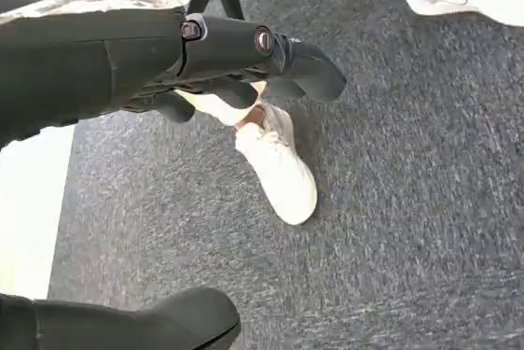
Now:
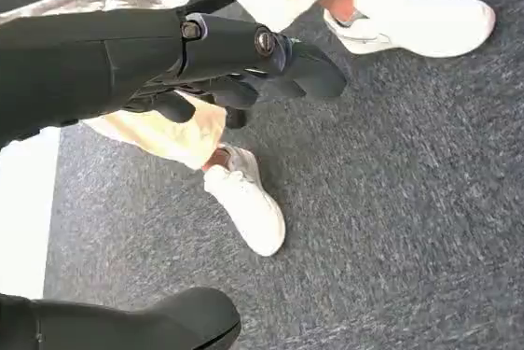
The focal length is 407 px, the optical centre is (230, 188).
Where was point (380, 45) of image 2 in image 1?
[453, 6]
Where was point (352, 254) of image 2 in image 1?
[388, 234]
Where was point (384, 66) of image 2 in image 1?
[452, 32]
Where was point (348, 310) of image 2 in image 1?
[376, 292]
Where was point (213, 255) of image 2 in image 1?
[236, 216]
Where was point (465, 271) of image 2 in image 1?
[517, 269]
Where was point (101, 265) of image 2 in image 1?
[117, 213]
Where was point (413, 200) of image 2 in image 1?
[466, 185]
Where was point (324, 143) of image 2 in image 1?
[371, 111]
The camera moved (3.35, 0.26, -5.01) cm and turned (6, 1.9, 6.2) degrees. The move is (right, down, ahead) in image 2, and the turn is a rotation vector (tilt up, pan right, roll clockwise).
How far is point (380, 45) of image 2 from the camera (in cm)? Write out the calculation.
In image 1: (453, 6)
Lens distortion: small
Without the rotation = (453, 6) rotated by (-6, -1.9, -6.2) degrees = (410, 37)
Shift in x = 410 - 380 = 30 px
Pixels from centre = 410 - 230 = 180 px
Depth = (focal length * move right - pixels from centre * move ahead) / shift = (407 * 3.35 - 180 * (-5.01)) / 30 = (1363.45 - (-901.8)) / 30 = 2265.25 / 30 = 75.5 cm
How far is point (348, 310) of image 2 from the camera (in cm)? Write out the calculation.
In image 1: (376, 292)
Lens distortion: small
Without the rotation = (376, 292) rotated by (-6, -1.9, -6.2) degrees = (378, 321)
Shift in x = 378 - 348 = 30 px
Pixels from centre = 378 - 230 = 148 px
Depth = (focal length * move right - pixels from centre * move ahead) / shift = (407 * 3.35 - 148 * (-5.01)) / 30 = (1363.45 - (-741.48)) / 30 = 2104.93 / 30 = 70.2 cm
